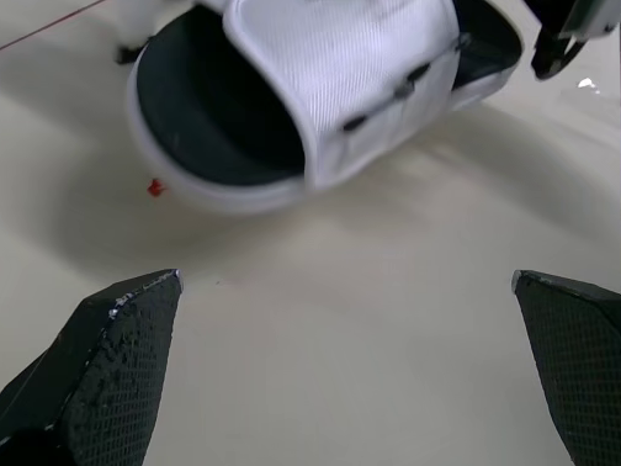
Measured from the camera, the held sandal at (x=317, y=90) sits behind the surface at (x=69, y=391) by 5 in.
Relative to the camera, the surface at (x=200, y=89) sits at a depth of 8 in.
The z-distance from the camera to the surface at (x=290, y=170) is 8 in.
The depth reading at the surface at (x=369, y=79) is 8 in.
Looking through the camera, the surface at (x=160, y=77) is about 8 in away.
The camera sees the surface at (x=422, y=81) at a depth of 8 in.
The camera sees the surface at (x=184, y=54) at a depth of 8 in.
